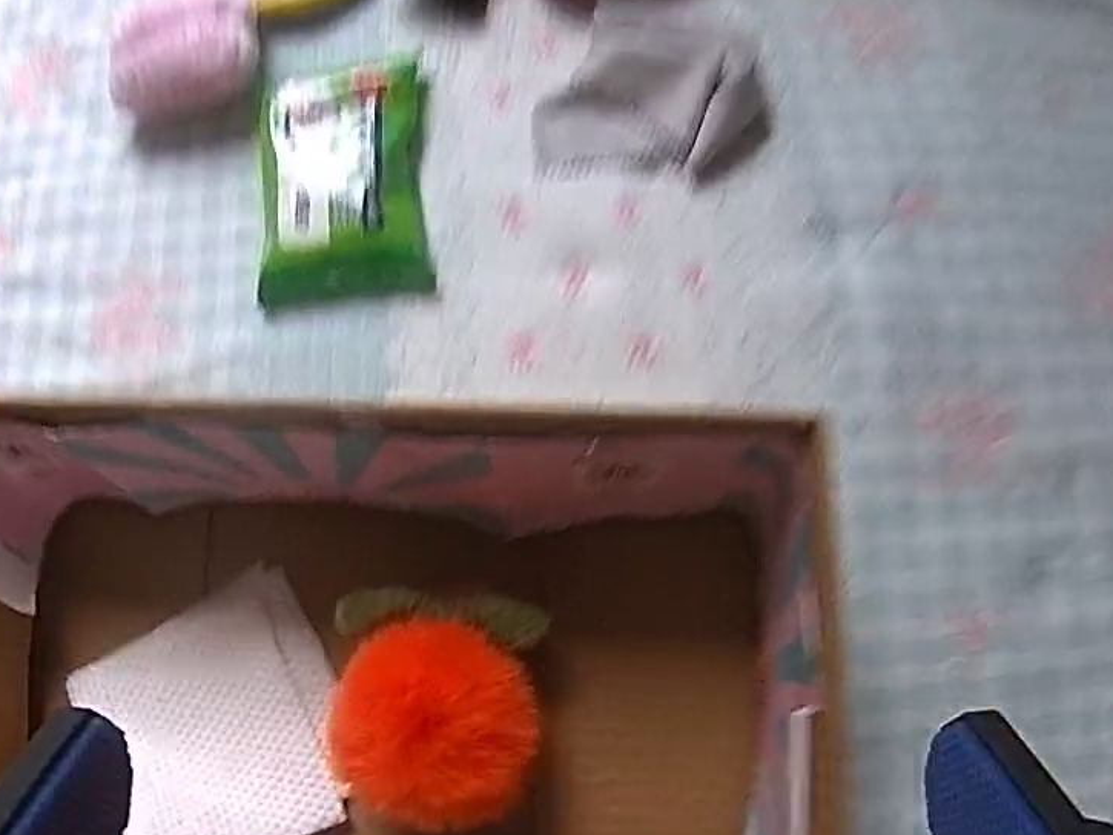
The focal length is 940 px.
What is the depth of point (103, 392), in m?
0.379
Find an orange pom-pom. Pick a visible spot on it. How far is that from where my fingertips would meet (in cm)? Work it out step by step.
Where the fingertips would meet: at (527, 709), depth ≈ 12.9 cm
Orange pom-pom: at (430, 729), depth ≈ 27.9 cm
Ahead = object depth − fingertip depth = 27.9 − 12.9 = 15.0 cm
Right of the fingertips ≈ -2.8 cm
Down from the fingertips ≈ 4.9 cm
Total distance = √(ahead² + right² + down²) = √(15.0² + (-2.8)² + 4.9²) = 16.0 cm
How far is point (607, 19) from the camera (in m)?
0.383
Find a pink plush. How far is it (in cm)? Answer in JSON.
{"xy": [183, 51], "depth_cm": 36.9}
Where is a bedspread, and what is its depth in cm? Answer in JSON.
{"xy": [1061, 223], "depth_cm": 35.4}
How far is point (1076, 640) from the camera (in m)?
0.314
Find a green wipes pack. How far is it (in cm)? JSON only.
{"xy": [336, 148], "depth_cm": 37.3}
